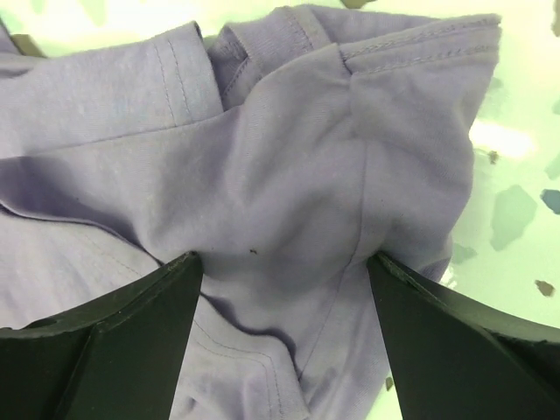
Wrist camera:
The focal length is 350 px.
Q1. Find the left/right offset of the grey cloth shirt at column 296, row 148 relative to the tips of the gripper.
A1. Right by 5 mm.

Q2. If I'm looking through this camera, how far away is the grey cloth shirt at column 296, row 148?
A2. 127 mm.

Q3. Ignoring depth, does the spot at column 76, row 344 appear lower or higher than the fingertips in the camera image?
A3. Lower.

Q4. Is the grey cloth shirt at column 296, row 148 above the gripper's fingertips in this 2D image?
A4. Yes.

